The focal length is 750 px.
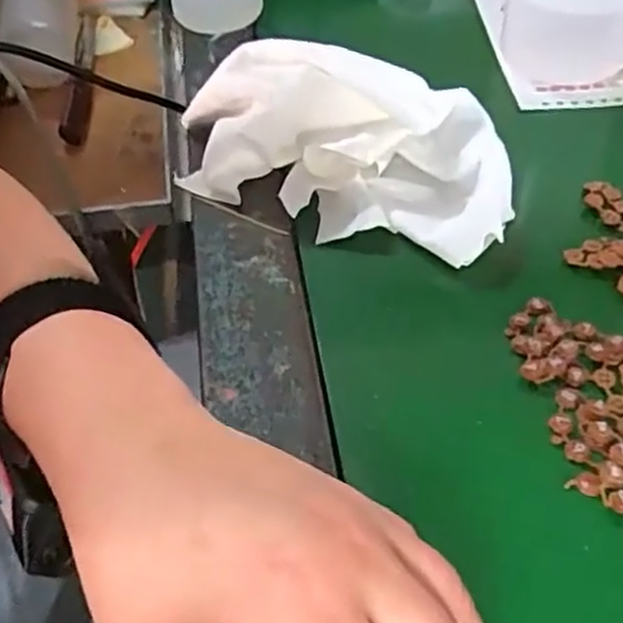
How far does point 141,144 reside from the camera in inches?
22.73

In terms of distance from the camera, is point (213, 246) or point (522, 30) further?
point (522, 30)

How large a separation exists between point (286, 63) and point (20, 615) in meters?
0.343

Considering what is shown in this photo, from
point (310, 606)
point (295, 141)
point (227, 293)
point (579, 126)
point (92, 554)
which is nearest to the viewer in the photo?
point (310, 606)

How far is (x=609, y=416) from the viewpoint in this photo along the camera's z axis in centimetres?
30.1

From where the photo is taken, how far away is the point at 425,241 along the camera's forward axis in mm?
368

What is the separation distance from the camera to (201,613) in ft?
0.581

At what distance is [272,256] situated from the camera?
363 mm

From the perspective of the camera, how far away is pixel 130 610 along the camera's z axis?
0.186m

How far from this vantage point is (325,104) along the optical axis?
1.275 ft

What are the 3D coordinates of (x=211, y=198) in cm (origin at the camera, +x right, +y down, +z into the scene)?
(-5.3, -5.9, 39.3)

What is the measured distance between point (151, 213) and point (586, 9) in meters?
0.303

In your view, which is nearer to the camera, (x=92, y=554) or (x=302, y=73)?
(x=92, y=554)

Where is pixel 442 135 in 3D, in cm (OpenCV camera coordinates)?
(7.2, -9.6, 42.1)

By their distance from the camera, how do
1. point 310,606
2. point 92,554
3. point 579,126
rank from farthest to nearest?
point 579,126 → point 92,554 → point 310,606

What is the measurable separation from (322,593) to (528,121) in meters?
0.357

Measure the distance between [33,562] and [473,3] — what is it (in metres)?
0.488

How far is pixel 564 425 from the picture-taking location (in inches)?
11.87

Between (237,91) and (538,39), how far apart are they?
0.201m

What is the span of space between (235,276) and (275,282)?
0.020 meters

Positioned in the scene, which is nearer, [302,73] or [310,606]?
[310,606]

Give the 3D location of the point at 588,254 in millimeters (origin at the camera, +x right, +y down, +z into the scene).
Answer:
(130, -27, 365)

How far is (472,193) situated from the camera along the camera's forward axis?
0.388m
